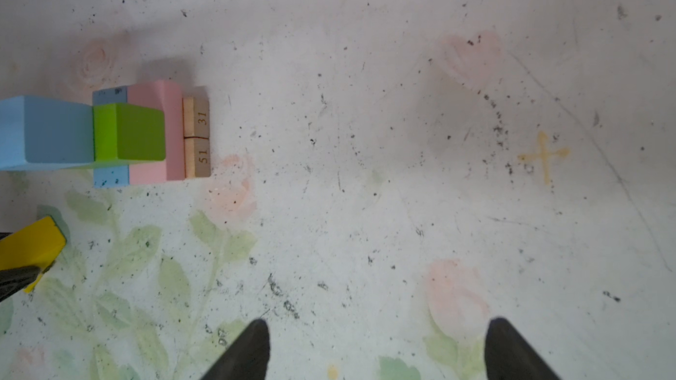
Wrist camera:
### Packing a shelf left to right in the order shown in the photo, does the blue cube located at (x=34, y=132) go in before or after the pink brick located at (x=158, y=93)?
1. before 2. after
1

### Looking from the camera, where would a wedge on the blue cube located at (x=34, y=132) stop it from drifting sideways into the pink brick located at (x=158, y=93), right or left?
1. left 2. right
2

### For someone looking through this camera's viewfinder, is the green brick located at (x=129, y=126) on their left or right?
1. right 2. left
2

